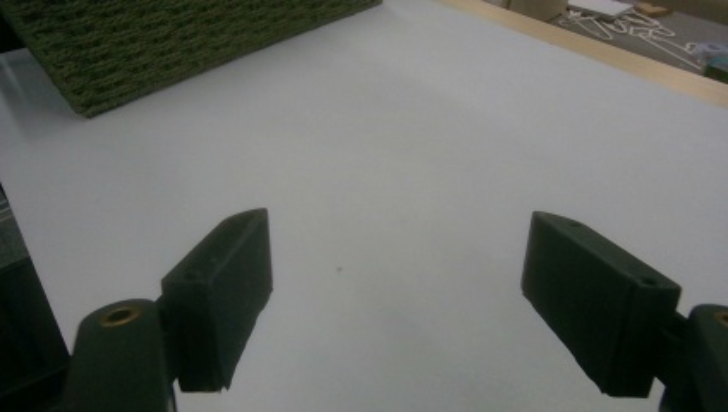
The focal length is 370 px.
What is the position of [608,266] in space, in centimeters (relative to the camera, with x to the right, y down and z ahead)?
(4.8, 1.2, 7.2)

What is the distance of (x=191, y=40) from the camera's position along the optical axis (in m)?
0.344

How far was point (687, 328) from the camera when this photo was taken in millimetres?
65

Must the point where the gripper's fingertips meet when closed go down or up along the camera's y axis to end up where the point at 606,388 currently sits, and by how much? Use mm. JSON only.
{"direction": "down", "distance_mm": 28}

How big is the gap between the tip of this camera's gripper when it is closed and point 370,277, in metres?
0.116

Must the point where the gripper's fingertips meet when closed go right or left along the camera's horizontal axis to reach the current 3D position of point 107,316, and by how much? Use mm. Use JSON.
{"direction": "left", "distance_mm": 54}

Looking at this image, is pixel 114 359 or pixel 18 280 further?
pixel 18 280

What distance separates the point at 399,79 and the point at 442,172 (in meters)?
0.130

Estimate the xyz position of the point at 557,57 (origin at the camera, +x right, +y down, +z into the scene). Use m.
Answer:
(0.204, -0.157, 0.389)

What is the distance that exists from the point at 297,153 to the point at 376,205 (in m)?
0.081

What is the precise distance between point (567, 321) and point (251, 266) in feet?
0.240

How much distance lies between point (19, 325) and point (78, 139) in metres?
0.154

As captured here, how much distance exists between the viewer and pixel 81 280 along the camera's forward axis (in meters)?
0.223

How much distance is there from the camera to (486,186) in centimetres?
26.9

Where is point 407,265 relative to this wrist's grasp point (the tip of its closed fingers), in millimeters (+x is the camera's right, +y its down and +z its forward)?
(19, 27, 116)

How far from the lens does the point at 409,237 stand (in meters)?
0.241

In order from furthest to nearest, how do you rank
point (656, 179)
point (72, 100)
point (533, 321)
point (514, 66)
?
point (514, 66), point (72, 100), point (656, 179), point (533, 321)

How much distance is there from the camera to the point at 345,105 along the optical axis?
33.4cm

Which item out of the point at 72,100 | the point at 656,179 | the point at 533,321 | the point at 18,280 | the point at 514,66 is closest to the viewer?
the point at 533,321

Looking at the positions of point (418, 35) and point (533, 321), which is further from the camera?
point (418, 35)

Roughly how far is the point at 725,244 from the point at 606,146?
0.101 meters

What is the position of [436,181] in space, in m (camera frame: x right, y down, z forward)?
(0.054, -0.019, 0.273)

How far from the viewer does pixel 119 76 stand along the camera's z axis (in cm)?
32.0

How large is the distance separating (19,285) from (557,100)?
0.433 m

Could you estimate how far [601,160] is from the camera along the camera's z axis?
0.286 meters

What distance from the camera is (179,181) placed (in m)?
0.275
